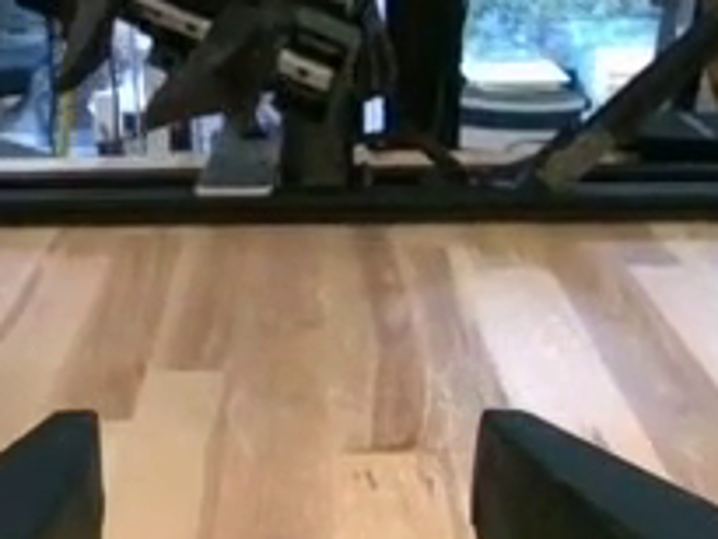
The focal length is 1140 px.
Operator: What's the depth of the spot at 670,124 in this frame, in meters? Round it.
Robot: It's about 0.89 meters away.
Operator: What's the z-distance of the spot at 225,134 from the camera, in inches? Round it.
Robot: Around 34 inches.
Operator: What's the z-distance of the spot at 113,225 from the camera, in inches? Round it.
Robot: Looks like 30 inches.
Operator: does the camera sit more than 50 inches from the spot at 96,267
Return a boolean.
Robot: false
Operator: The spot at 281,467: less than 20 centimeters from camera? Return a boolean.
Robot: false
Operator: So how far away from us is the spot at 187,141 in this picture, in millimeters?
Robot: About 881 millimeters.
